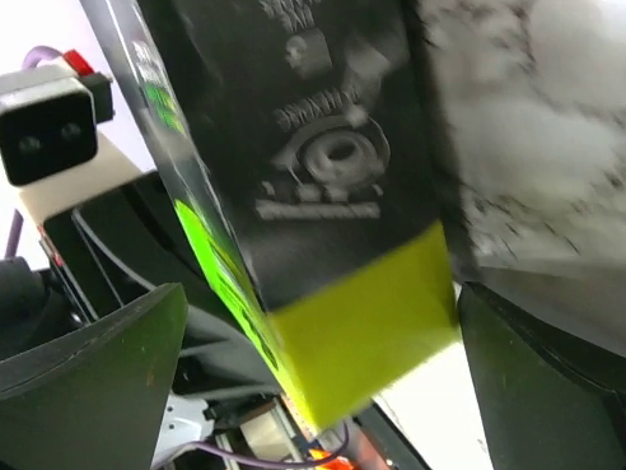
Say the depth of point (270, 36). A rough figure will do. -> About 10 cm
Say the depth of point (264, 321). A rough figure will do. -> About 13 cm
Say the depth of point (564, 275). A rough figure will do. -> About 11 cm
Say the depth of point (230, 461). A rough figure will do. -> About 264 cm
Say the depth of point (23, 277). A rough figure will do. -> About 28 cm
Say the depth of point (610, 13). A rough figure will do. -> About 7 cm
